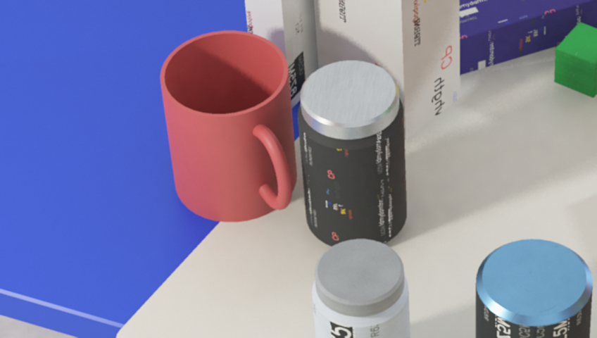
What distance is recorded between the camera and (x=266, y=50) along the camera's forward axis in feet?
5.042

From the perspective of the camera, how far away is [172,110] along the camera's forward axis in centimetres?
149.9

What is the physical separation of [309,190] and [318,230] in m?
0.036

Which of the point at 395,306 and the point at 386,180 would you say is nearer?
the point at 395,306

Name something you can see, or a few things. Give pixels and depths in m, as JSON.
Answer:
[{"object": "mug", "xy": [234, 146], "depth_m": 1.499}]

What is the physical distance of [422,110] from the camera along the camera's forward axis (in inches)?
62.96

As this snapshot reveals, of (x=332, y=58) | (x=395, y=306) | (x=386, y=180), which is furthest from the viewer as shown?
(x=332, y=58)

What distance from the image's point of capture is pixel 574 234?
5.001 ft

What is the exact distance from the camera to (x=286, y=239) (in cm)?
153.8

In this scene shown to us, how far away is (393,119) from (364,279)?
0.142m

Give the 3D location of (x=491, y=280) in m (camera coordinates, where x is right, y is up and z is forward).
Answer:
(0.122, -0.071, 1.350)

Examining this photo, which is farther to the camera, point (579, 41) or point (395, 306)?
point (579, 41)

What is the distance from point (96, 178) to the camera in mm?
1594

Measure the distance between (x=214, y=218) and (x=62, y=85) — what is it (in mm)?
198

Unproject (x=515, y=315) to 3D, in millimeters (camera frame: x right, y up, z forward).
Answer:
(136, -91, 1329)

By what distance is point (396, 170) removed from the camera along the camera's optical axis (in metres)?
1.482

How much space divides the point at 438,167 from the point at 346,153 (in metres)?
0.150

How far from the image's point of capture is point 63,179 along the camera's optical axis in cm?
159.6
